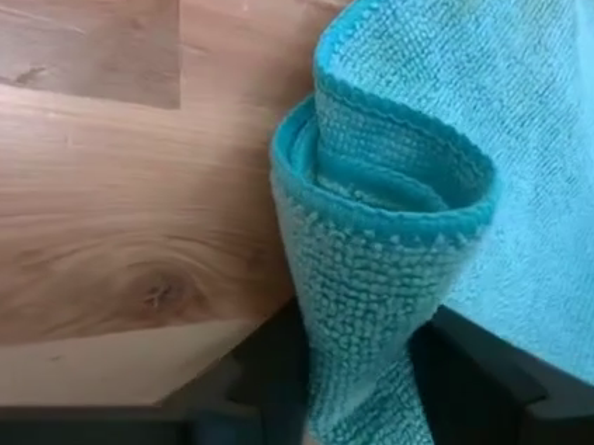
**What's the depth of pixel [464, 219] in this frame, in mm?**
74 millimeters

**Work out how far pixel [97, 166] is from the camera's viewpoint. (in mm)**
85 millimeters

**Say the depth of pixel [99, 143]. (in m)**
0.086 meters

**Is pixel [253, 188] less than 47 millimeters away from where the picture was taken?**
no

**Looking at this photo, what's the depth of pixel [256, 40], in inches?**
4.1 inches

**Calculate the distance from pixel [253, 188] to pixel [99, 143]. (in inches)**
1.3 inches

